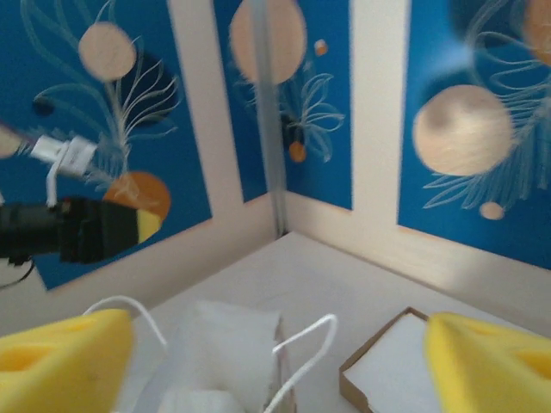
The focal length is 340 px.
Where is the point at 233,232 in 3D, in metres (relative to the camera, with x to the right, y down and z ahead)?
(-0.118, 0.077, 1.003)

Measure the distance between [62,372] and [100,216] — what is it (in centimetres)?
29.1

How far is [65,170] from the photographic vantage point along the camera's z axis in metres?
0.35

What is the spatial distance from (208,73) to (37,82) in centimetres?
36.1

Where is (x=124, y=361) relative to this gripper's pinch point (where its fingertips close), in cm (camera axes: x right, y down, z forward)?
(-4.1, 0.7, -0.5)

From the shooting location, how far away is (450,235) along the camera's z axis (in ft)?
2.32

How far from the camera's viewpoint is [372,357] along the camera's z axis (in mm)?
565

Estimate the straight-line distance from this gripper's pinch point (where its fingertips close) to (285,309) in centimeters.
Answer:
69.3

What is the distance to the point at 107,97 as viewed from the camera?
2.246ft

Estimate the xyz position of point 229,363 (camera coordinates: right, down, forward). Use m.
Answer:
(-0.042, 0.150, 0.322)

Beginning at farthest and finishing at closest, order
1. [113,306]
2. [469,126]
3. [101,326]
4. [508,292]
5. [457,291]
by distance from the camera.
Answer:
[113,306] > [457,291] > [508,292] > [469,126] > [101,326]

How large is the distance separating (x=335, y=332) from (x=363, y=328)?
2.51 inches

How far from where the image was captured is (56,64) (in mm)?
616

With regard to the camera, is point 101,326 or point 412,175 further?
point 412,175

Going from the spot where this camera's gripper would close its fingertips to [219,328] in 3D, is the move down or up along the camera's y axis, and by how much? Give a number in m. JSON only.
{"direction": "down", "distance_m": 0.095}

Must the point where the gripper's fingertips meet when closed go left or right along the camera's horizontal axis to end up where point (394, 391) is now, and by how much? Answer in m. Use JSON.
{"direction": "right", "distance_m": 0.182}

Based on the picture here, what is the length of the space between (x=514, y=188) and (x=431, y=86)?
236 mm

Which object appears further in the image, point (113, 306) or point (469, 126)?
point (113, 306)

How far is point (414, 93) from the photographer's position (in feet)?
2.17

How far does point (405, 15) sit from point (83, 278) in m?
0.84

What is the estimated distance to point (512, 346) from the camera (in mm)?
71

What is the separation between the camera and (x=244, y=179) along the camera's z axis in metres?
0.98

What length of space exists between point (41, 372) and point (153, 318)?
2.581 ft

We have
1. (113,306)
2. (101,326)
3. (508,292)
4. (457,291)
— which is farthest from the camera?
(113,306)

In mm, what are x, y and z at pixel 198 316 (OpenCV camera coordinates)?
(-83, 121, 372)

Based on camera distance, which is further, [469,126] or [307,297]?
[307,297]

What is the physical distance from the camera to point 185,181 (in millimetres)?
851
